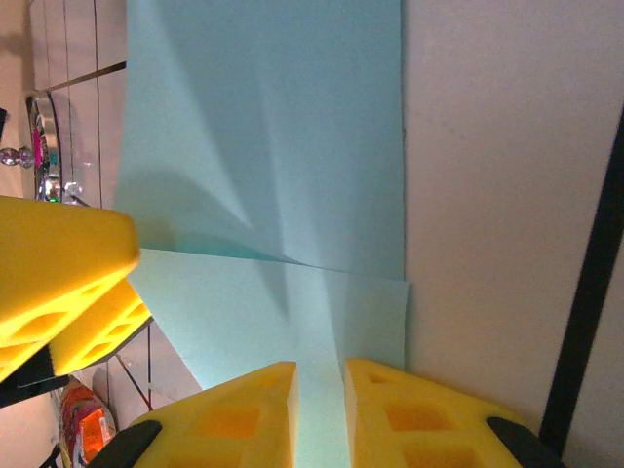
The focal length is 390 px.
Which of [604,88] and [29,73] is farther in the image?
[29,73]

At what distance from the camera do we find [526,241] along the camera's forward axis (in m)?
0.066

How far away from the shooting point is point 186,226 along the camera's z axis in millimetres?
135

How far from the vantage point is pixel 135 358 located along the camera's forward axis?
0.829 feet

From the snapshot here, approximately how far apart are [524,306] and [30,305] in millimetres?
102

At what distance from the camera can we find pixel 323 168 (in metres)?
0.100

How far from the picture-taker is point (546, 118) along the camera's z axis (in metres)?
0.063

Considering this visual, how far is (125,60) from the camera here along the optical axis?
21.8 centimetres

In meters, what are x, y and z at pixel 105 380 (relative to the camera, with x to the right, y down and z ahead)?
(-0.174, 0.120, 0.322)

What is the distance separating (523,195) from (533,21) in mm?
28

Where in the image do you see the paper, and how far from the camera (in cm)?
(283, 146), 11.0 cm

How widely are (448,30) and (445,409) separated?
0.233ft

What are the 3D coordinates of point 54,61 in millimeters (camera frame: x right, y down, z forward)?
(-256, -175, 378)

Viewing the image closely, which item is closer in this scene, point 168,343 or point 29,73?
point 168,343

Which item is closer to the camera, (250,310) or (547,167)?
(547,167)

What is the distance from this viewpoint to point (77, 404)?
32.0 centimetres

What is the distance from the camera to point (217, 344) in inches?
4.91

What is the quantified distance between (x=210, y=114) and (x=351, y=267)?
0.251 ft
